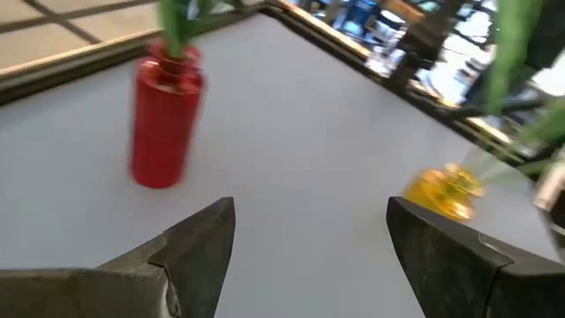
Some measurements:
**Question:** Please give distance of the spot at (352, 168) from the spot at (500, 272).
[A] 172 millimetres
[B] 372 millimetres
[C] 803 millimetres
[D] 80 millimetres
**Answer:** B

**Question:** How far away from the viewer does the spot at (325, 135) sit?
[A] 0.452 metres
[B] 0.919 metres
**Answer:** A

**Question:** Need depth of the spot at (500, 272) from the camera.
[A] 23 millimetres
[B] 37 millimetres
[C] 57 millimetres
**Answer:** C

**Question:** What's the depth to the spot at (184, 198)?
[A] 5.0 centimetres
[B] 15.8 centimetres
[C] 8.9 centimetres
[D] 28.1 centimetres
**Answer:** D

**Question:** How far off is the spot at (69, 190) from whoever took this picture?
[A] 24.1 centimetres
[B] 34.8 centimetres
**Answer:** A

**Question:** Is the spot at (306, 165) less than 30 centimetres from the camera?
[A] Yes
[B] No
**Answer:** B

